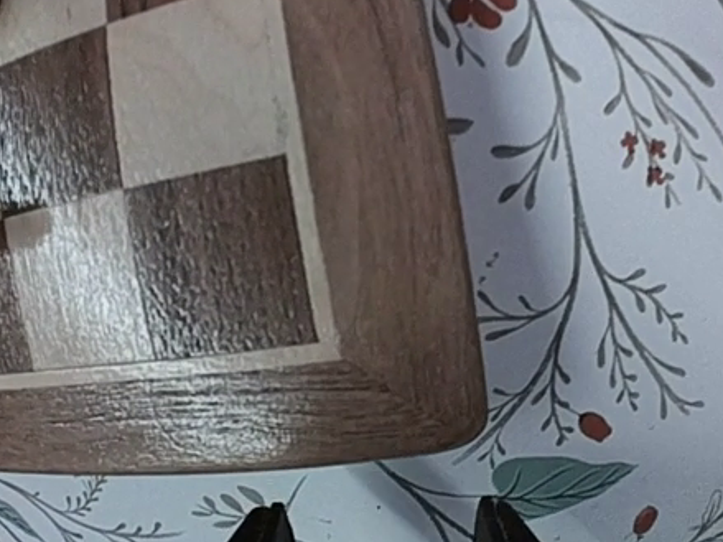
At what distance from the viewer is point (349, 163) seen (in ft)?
0.280

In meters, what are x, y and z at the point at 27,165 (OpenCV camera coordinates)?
(-0.063, -0.019, 0.092)

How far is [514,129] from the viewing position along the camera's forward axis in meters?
0.106

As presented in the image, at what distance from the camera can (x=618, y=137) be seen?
10.3 centimetres

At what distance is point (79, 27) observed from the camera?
87mm

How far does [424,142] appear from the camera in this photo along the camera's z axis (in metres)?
0.084

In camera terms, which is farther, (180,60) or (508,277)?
(508,277)

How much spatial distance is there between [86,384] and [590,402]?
0.334ft

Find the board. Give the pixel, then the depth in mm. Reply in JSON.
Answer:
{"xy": [377, 180], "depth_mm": 85}

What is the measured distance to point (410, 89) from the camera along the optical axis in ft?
0.272

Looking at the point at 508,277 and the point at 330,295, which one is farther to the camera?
the point at 508,277

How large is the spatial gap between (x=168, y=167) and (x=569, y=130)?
7.6cm

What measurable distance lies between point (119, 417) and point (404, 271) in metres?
0.060

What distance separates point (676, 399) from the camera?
4.28 inches

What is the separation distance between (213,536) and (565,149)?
12.1 cm

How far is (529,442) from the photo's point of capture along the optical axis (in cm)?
11.4

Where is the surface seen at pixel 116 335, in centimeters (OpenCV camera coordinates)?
(-4.4, 1.2, 9.4)
